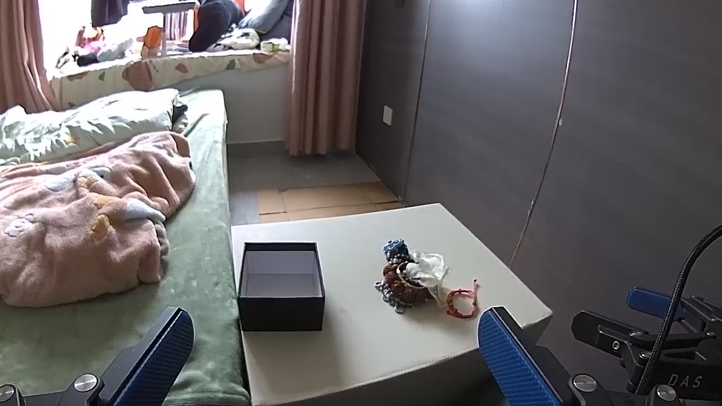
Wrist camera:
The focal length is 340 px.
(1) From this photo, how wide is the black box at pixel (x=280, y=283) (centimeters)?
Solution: 10.6 centimeters
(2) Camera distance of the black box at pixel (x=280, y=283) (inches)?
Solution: Looks like 16.5 inches.
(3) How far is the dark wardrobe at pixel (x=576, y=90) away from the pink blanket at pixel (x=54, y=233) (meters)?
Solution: That's roughly 1.114 meters.
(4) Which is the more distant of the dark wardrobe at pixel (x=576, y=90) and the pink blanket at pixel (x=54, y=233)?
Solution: The dark wardrobe lies farther out.
